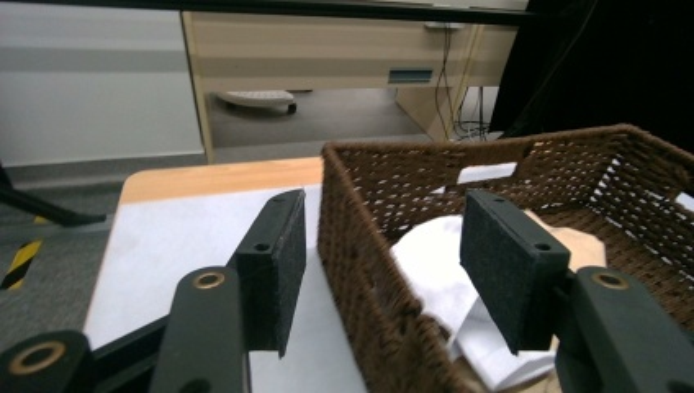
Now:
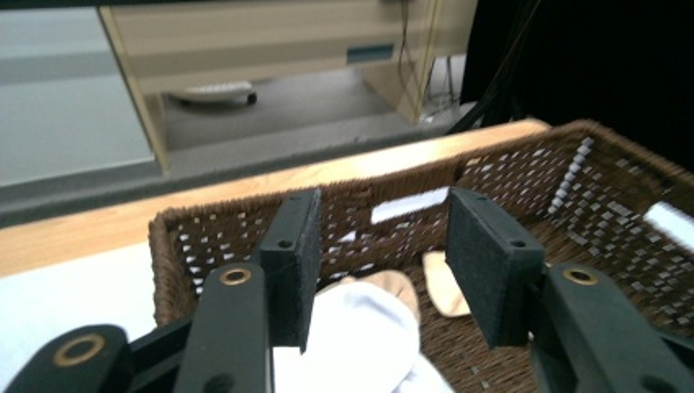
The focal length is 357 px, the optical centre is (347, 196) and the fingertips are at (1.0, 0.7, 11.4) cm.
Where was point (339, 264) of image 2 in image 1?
[428, 212]
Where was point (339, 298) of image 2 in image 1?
[439, 226]
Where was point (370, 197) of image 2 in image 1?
[463, 158]
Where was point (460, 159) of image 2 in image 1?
[530, 140]
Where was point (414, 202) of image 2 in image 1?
[491, 170]
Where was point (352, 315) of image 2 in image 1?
[447, 239]
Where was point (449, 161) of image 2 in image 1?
[522, 139]
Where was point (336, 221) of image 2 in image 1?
[434, 175]
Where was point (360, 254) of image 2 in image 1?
[446, 206]
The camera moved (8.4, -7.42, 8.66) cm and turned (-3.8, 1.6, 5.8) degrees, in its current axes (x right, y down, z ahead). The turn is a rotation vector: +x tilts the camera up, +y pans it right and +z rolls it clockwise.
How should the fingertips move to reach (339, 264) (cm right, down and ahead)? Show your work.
Same point in image 1: (428, 212)
Lens distortion: small
Without the rotation = (428, 212) rotated by (3.8, -1.6, -5.8) degrees = (418, 181)
Parallax in y = 181 - 264 = -83 px
Pixels from centre = 181 - 196 = -15 px
Depth = (focal length * move down - pixels from centre * move ahead) / parallax = (357 * (-7.42) - (-15) * 8.66) / (-83) = (-2648.94 - (-129.9)) / (-83) = -2519.04 / (-83) = 30.3 cm
Right of the camera = (x - centre x) * depth / focal length = (339 - 347) * 30.3 / 357 = -0.7 cm
Down from the camera = (y - centre y) * depth / focal length = (264 - 196) * 30.3 / 357 = 5.8 cm
Offset = (right, down, depth) - fingertips = (-0.7, 5.8, 30.3) - (1.0, 0.7, 11.4) = (-1.7, 5.1, 18.9) cm
Between the fingers? no
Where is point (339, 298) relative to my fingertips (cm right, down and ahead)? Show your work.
Same point in image 1: (439, 226)
Lens distortion: small
Without the rotation = (439, 226) rotated by (3.8, -1.6, -5.8) degrees = (430, 193)
Parallax in y = 193 - 298 = -105 px
Pixels from centre = 193 - 196 = -3 px
Depth = (focal length * move down - pixels from centre * move ahead) / parallax = (357 * (-7.42) - (-3) * 8.66) / (-105) = (-2648.94 - (-25.98)) / (-105) = -2622.96 / (-105) = 25.0 cm
Right of the camera = (x - centre x) * depth / focal length = (339 - 347) * 25.0 / 357 = -0.6 cm
Down from the camera = (y - centre y) * depth / focal length = (298 - 196) * 25.0 / 357 = 7.1 cm
Offset = (right, down, depth) - fingertips = (-0.6, 7.1, 25.0) - (1.0, 0.7, 11.4) = (-1.6, 6.4, 13.6) cm
Between the fingers? no
